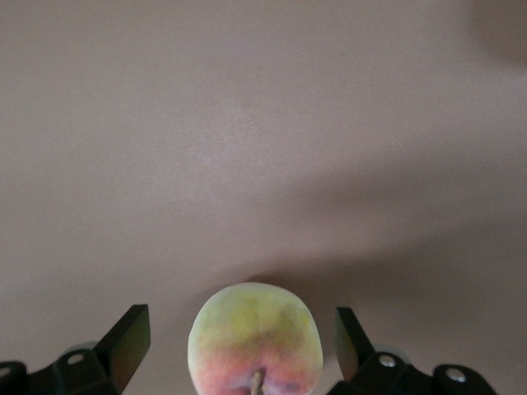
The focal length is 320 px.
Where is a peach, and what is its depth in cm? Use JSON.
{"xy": [255, 341], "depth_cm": 17.6}
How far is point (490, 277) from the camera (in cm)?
21.3
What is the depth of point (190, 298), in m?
0.250
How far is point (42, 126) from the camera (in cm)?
25.5
